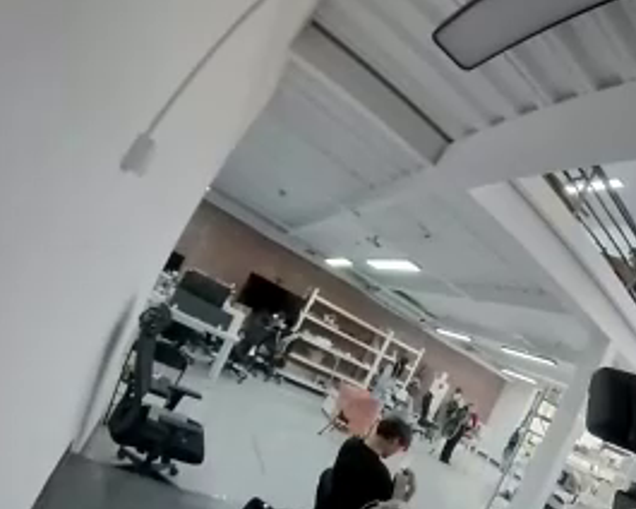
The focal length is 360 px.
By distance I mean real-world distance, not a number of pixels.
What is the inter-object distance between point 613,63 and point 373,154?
2099 millimetres

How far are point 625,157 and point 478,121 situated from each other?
3.151 ft

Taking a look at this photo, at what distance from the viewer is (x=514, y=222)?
233.9 cm

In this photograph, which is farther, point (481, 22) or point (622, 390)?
point (481, 22)

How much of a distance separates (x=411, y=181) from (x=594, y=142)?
168.8 centimetres

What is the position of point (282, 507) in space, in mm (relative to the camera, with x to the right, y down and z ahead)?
(-409, 1952, 2524)

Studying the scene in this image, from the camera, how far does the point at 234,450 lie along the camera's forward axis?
127.95 inches

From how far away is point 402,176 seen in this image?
313.8 centimetres

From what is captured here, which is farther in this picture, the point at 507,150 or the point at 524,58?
the point at 507,150

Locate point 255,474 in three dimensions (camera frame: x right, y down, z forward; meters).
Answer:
(-0.657, 1.873, 2.935)

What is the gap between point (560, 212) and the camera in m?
2.371

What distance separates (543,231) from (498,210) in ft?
1.606

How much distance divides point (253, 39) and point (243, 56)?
0.247 ft

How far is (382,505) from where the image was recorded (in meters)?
1.602

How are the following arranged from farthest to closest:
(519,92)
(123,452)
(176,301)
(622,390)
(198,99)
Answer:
1. (176,301)
2. (123,452)
3. (519,92)
4. (198,99)
5. (622,390)

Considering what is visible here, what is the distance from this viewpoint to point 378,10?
1.746 meters

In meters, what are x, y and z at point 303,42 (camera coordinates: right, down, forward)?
(-0.137, -1.224, 2.122)

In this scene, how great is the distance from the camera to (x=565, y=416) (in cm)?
266.0

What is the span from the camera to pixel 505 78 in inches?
62.64

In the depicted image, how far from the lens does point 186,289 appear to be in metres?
4.794

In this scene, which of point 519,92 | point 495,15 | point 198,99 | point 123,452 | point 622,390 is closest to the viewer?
point 622,390

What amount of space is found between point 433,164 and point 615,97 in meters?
1.245

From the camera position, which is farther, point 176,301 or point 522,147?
point 176,301
